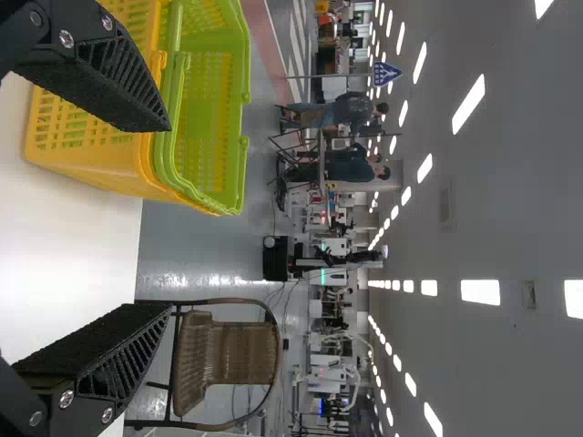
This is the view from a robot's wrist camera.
Of the two, point (508,277) and point (168,227), the one nearest the camera is point (168,227).
Point (525,305) lies at a distance from point (168,227) of about 318 cm.
From the lens, point (368,371) is about 841 cm away.
From where the picture was taken, point (525,305) is about 328 cm away.
